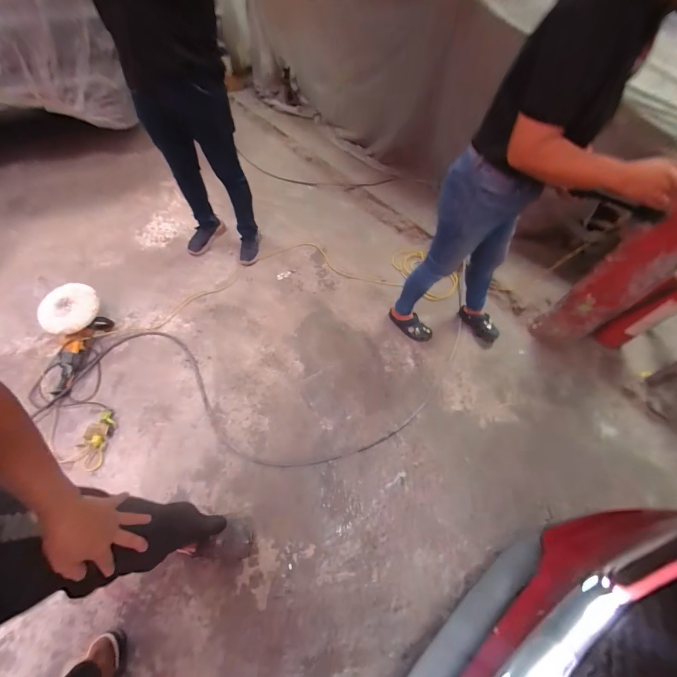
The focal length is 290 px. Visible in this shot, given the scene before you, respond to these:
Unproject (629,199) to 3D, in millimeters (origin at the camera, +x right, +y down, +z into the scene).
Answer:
(713, -341, 723)

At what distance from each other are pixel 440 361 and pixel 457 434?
1.194 ft

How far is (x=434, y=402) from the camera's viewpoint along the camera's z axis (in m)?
1.365

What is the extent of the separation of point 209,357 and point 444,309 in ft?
4.129

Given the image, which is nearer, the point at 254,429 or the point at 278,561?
the point at 278,561

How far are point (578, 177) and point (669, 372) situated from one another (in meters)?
1.253

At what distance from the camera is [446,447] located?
49.70 inches

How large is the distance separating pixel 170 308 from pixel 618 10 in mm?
1824

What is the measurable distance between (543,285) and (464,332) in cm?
54.3

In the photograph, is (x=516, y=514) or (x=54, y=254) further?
(x=54, y=254)

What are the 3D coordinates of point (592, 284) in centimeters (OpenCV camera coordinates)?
(109.9, -23.4, 127.5)

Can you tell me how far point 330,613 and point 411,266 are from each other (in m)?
1.711

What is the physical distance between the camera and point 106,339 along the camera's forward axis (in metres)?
1.427

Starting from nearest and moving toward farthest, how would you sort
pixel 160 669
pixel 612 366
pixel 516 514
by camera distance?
pixel 160 669
pixel 516 514
pixel 612 366

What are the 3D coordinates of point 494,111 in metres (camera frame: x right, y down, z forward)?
(0.457, -0.665, 0.864)

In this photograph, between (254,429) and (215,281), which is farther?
(215,281)

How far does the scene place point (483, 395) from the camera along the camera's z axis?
140.5cm

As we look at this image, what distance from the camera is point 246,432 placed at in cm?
122.4

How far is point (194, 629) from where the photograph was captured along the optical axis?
892mm

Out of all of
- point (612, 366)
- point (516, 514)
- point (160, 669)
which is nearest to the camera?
point (160, 669)

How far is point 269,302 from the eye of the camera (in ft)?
5.292

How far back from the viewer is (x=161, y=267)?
169.6 centimetres

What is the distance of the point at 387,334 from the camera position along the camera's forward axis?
1.539 meters
